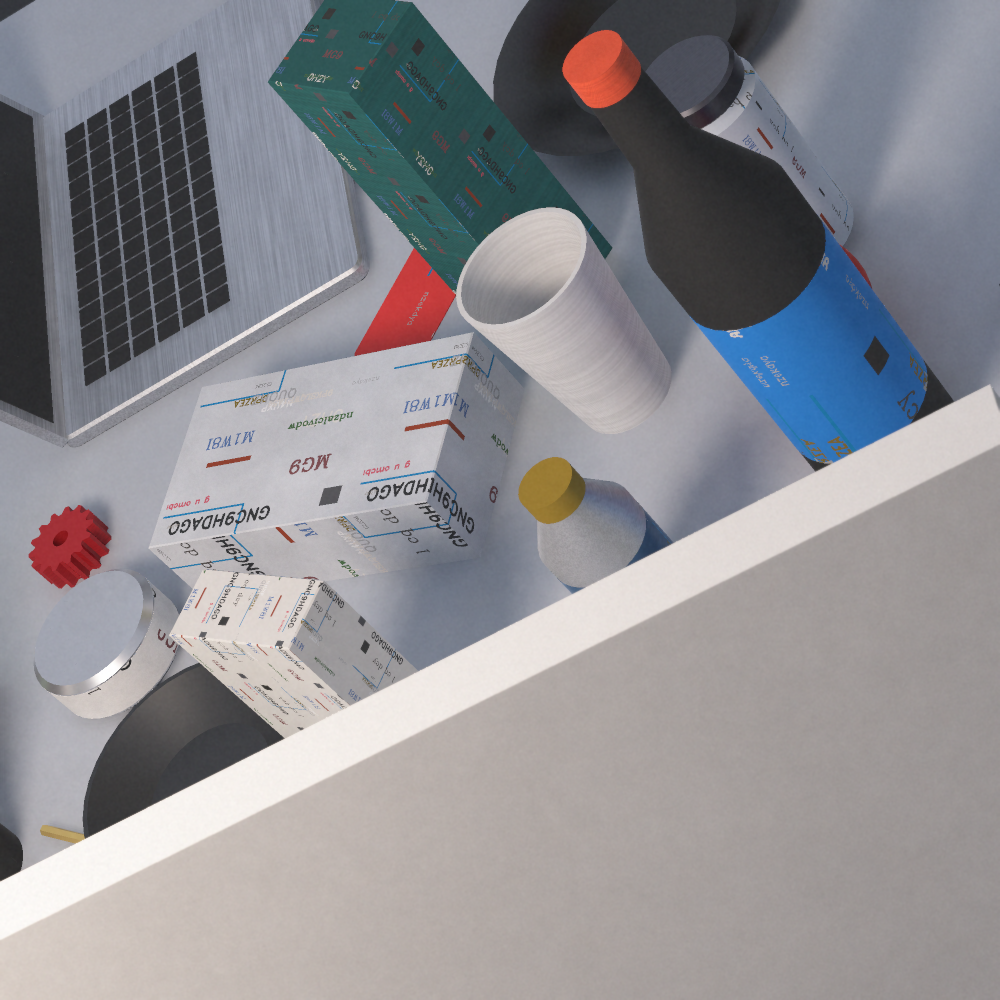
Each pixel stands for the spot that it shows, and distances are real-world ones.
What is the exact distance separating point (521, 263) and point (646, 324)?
9.3 cm

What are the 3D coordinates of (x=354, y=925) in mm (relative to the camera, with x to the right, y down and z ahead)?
(-41, 120, 850)

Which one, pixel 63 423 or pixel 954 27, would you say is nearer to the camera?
pixel 954 27

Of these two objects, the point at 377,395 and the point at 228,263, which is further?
the point at 228,263

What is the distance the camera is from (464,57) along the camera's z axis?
1908mm

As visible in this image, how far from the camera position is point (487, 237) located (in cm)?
160.3

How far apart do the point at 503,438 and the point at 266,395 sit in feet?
0.487

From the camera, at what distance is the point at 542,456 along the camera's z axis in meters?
1.654

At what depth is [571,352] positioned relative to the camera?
1572 millimetres

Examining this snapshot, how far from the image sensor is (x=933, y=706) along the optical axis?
81.1 centimetres

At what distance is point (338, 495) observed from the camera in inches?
64.51

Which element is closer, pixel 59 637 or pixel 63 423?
pixel 59 637

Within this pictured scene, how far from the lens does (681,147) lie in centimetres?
134.9

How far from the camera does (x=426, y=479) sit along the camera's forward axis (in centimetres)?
160.7

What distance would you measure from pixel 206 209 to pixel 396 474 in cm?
38.7

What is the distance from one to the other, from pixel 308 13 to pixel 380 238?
23.9 centimetres

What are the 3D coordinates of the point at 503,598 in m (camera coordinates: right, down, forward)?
(0.002, 0.052, 1.606)
